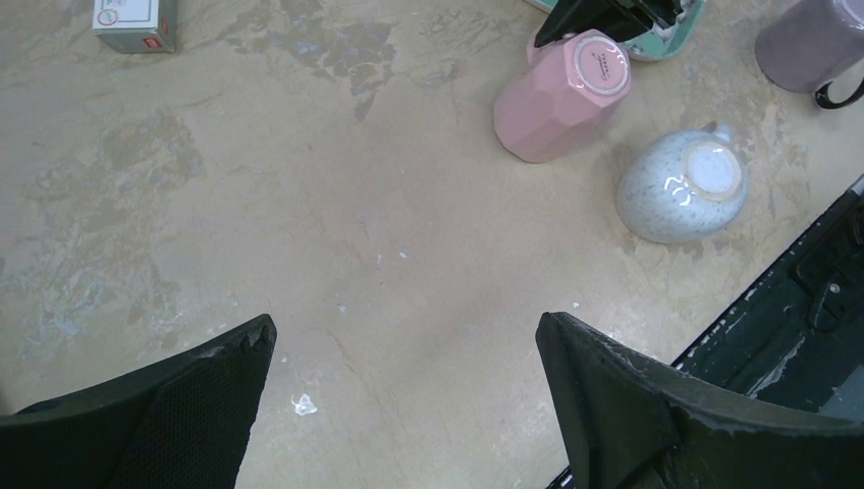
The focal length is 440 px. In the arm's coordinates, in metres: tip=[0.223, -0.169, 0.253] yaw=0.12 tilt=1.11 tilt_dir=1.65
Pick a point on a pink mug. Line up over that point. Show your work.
Pink mug: at (553, 107)
Where the gripper would land: (405, 353)
Error right in the image ≈ 0.112 m
Error up in the image ≈ 0.186 m
Image right, in the arm's axes = (cos(yaw), sin(yaw)) = (cos(0.12), sin(0.12)) = (0.993, 0.120)
Image up, in the arm's axes = (-sin(yaw), cos(yaw)) = (-0.120, 0.993)
Move = error right × image right + error up × image up = 0.112 × (0.993, 0.120) + 0.186 × (-0.120, 0.993) = (0.089, 0.198) m
Goal = tip + move = (0.223, -0.169) + (0.089, 0.198) = (0.312, 0.029) m
Distance to move = √(0.089² + 0.198²) = 0.217 m
Lined up before moving (within 0.02 m)? 0.217 ≥ 0.02, so no
